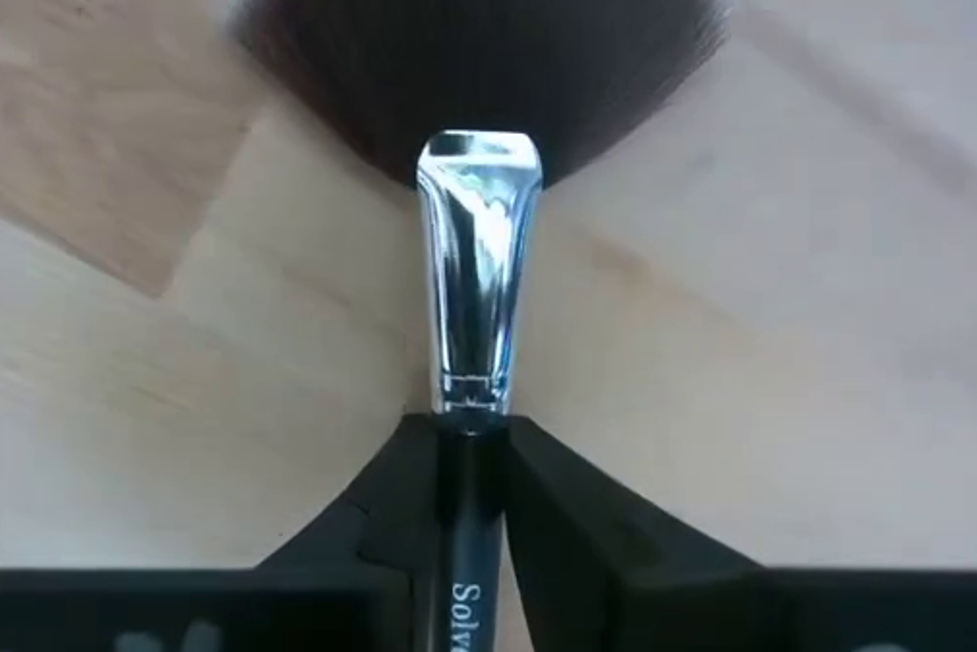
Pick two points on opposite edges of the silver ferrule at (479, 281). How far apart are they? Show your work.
Actual span ≈ 4.2 cm
Edge pixels: (479, 132), (479, 411)
Span in pixels = 411 − 132 = 279 px
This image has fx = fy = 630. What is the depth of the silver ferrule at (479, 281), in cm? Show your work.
Distance from the camera = focal length × actual span ÷ span in pixels = 630 × 4.2 ÷ 279 = 9.5 cm
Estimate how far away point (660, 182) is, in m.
0.099
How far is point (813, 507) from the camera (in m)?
0.114
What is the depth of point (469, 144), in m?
0.092
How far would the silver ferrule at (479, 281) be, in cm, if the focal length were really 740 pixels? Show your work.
Distance from the camera = focal length × actual span ÷ span in pixels = 740 × 4.2 ÷ 279 = 11.1 cm
